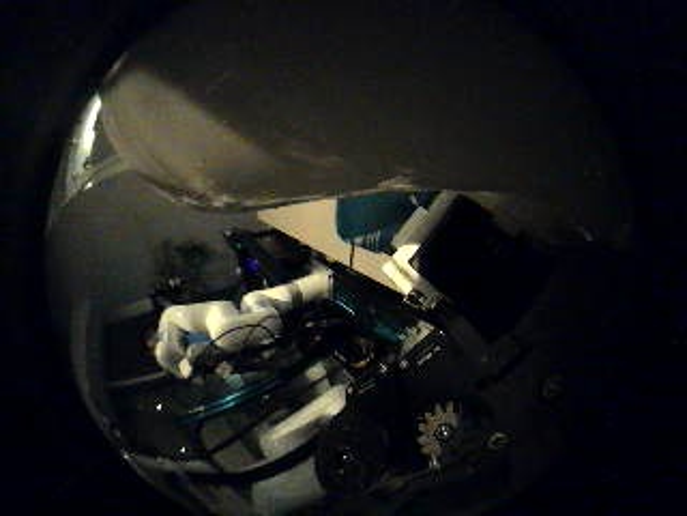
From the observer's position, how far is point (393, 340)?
0.469m

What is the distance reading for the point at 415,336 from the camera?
0.397 meters

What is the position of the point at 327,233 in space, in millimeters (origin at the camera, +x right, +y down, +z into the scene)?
(-47, -64, 510)

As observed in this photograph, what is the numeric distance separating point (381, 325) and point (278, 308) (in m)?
0.343

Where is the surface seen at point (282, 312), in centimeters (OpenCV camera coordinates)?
(-20.3, 20.1, 51.4)

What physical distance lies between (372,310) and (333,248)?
0.237m

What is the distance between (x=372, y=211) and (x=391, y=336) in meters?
0.412

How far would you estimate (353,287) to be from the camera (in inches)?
21.78

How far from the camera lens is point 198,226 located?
1.581 meters

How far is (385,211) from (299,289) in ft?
1.440

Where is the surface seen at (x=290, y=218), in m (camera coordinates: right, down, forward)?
(-0.219, -0.150, 0.665)

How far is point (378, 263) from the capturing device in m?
0.397

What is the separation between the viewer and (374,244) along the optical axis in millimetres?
257

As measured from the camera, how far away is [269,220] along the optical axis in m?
0.848

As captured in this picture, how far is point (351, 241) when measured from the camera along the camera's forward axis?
0.926 ft

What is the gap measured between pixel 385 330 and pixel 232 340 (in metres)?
0.438

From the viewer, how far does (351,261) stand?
1.522 ft
